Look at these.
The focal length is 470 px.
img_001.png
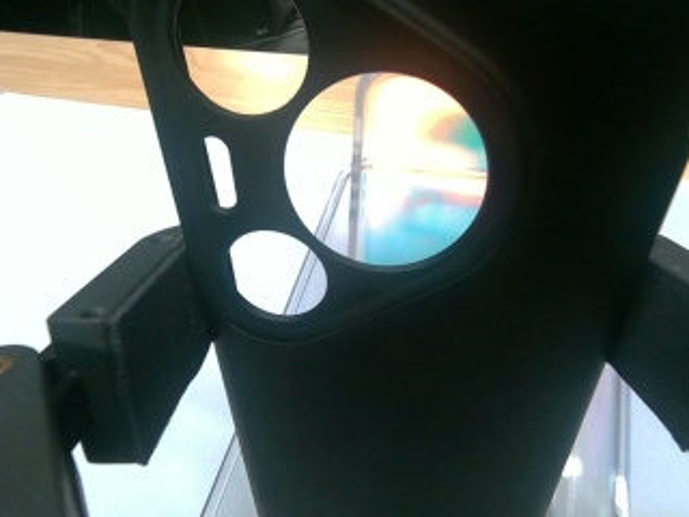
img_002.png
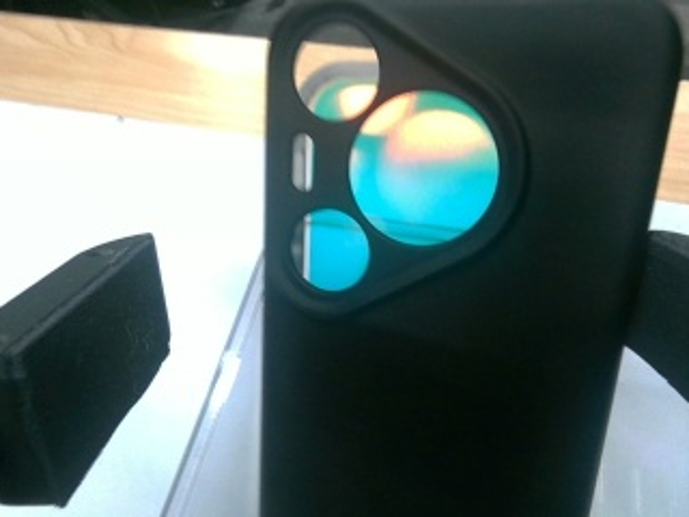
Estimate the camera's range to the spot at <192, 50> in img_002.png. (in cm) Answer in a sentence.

The spot at <192, 50> in img_002.png has a depth from the camera of 32.0 cm.

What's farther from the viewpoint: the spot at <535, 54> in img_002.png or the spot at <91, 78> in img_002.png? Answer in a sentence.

Out of the spot at <535, 54> in img_002.png and the spot at <91, 78> in img_002.png, the one further from the camera is the spot at <91, 78> in img_002.png.

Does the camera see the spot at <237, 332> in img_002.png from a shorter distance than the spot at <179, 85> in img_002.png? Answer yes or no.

Yes.

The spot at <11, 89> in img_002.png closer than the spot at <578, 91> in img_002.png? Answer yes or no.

No.

